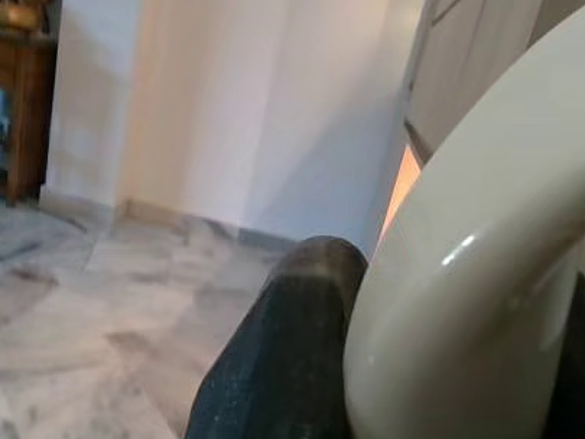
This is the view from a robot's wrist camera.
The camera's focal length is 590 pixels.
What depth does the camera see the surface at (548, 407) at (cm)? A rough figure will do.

6

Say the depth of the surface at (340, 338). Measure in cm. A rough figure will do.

7

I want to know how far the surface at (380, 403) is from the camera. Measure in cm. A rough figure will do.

6

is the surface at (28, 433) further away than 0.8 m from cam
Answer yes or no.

yes

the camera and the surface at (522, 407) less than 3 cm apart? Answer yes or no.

no

